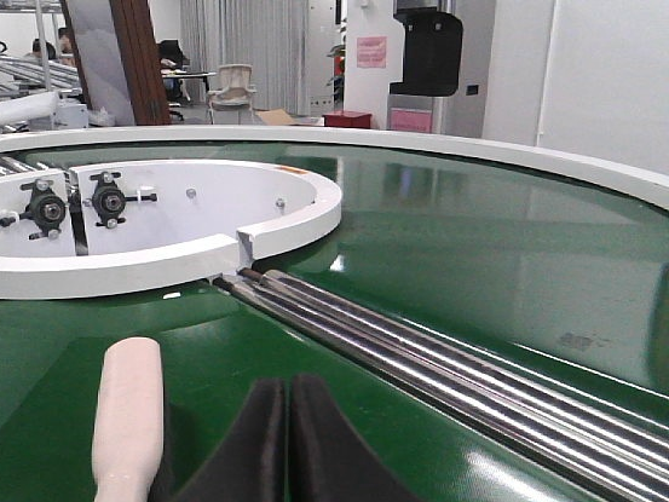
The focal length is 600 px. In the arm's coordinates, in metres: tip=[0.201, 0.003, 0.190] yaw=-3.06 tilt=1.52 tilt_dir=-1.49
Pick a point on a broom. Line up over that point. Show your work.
Broom: pixel (126, 423)
Going straight down, the gripper lands: below the picture
Gap right in the picture: about -0.079 m
Gap up in the picture: about 0.164 m
Picture right, in the arm's axes = (cos(yaw), sin(yaw)) = (cos(-3.06), sin(-3.06)) = (-0.997, -0.082)
Picture up, in the arm's axes = (-sin(yaw), cos(yaw)) = (0.082, -0.997)
Move = gap right * picture right + gap up * picture up = -0.079 * (-0.997, -0.082) + 0.164 * (0.082, -0.997) = (0.092, -0.157) m
Target = tip + move = (0.201, 0.003) + (0.092, -0.157) = (0.293, -0.154) m
Length of the move = sqrt(0.092^2 + (-0.157)^2) = 0.182 m
Lined up to begin with (within 0.02 m)? 0.182 >= 0.02, so no
